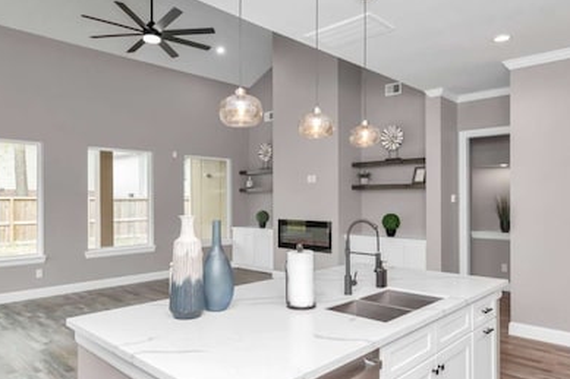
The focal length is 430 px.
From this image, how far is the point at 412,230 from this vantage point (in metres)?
6.00

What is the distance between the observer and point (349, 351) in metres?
1.49

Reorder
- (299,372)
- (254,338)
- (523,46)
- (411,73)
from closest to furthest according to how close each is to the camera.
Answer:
(299,372) < (254,338) < (523,46) < (411,73)

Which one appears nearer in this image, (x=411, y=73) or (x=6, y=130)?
(x=411, y=73)

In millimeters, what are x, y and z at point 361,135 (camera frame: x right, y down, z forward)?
(555, -396, 3125)

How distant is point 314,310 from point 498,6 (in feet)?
8.05

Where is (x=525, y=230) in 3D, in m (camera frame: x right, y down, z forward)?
(2.27, 0.39, 4.06)

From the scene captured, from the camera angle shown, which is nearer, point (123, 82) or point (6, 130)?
point (6, 130)

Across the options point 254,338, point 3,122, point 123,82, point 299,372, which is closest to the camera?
point 299,372

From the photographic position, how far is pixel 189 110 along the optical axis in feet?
24.5

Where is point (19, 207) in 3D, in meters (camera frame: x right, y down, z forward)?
(-3.52, 0.23, 5.72)

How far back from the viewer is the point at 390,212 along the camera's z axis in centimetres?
616

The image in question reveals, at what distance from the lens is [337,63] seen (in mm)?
6087

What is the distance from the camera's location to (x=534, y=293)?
13.2 ft

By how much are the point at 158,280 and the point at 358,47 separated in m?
4.98

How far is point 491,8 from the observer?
2976 millimetres

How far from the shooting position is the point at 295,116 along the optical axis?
6660 mm

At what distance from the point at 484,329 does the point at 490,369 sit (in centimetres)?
31

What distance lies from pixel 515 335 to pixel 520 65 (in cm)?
259

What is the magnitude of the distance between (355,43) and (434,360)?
2.59 m

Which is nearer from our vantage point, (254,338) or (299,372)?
(299,372)

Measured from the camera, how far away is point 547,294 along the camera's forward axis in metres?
3.97

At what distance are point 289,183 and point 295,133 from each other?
777mm
